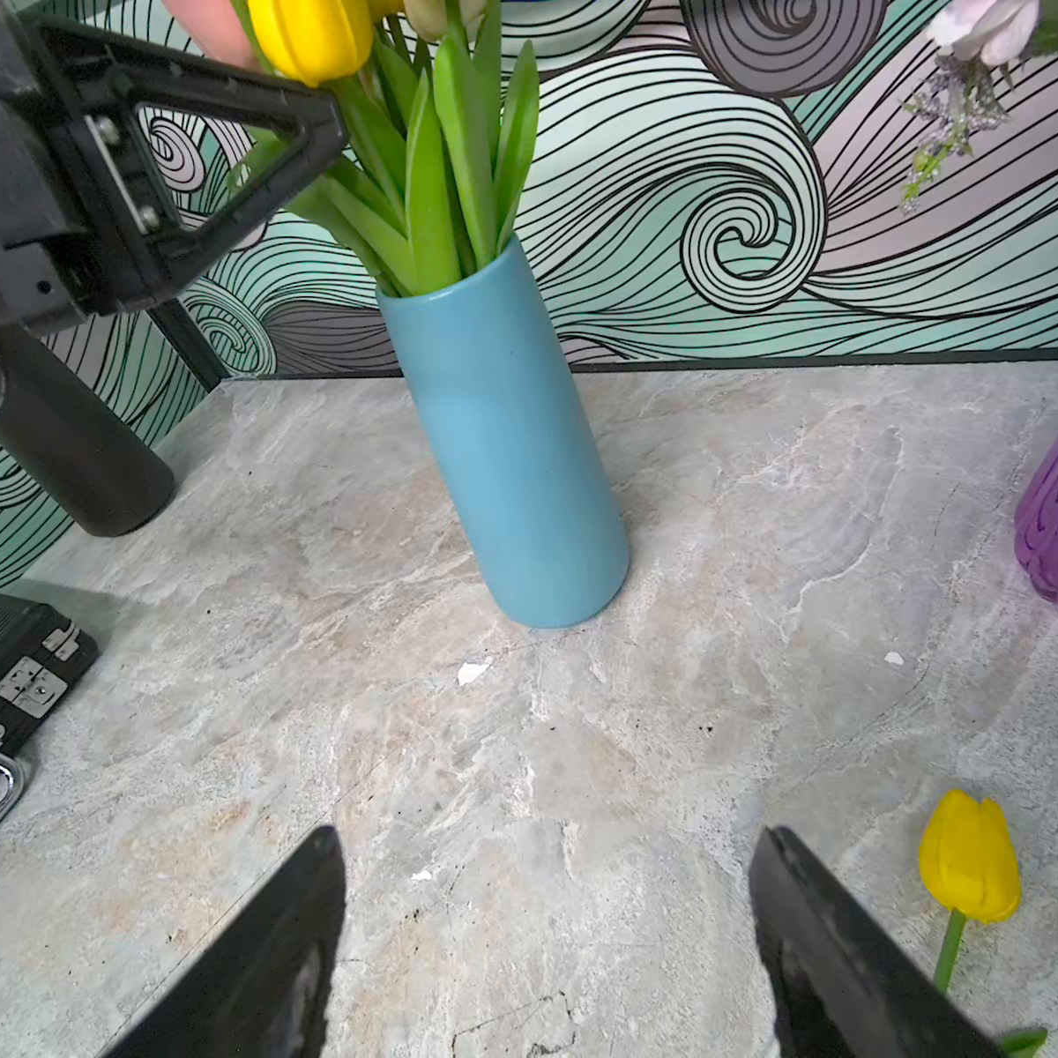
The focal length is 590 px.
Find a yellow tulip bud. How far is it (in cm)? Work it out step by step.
Pixel: (316, 34)
Edge pixels: (259, 43), (371, 43)
Apparent size = 371 − 259 = 112 px
Real size ≈ 3.4 cm
Depth = focal length × real size ÷ apparent size = 590 × 3.4 ÷ 112 = 17.9 cm
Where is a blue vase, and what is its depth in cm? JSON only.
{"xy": [474, 339], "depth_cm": 26.5}
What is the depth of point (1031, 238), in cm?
42.8
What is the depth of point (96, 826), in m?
0.394
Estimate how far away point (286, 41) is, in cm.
18.3
